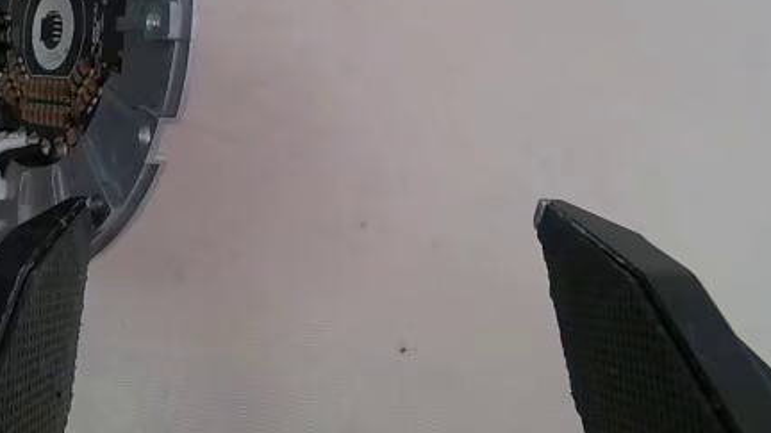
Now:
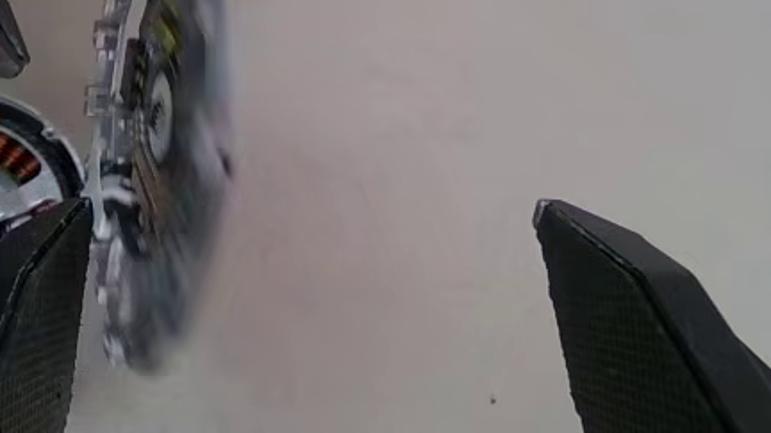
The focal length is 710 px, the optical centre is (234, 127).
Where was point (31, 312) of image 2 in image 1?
on the gripper
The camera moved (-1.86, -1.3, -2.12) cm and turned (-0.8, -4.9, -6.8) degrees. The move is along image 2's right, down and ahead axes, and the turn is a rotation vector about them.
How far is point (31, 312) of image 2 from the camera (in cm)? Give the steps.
In image 1: it moves with the camera, so can't triangulate
Depth by eye ≈ 7.5 cm
